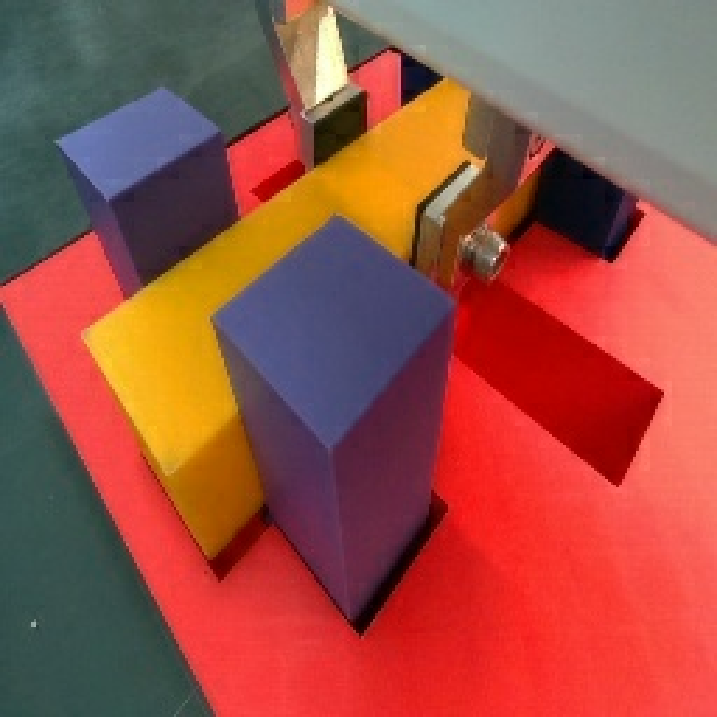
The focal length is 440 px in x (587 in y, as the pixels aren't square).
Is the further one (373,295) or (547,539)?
(547,539)

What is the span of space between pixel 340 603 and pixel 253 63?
12.65 inches

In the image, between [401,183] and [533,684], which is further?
[401,183]

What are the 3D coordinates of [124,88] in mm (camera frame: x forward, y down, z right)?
(286, -135, -148)

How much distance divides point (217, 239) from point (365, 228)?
0.129 feet

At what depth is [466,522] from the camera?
0.113 meters

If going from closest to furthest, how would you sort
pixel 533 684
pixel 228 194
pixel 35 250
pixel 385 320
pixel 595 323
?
1. pixel 385 320
2. pixel 533 684
3. pixel 228 194
4. pixel 595 323
5. pixel 35 250

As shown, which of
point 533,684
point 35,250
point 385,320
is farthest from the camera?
point 35,250

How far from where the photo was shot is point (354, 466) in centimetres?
6.8

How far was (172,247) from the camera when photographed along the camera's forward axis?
0.113m

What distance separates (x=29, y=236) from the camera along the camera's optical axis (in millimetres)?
257

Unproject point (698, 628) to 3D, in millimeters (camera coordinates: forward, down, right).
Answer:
(98, 45, 78)

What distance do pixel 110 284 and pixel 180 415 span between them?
0.101m

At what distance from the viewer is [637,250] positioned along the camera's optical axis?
16.5cm

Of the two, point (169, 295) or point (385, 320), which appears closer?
point (385, 320)

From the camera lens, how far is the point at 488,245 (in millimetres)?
108

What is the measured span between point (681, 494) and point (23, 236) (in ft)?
1.060

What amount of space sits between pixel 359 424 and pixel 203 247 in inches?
2.75

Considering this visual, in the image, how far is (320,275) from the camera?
7.8cm

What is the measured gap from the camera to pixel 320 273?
78 millimetres

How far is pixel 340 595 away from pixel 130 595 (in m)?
0.105

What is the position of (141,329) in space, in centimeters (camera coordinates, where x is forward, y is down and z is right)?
(10.1, -0.6, -4.8)

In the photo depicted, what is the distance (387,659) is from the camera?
0.097 metres
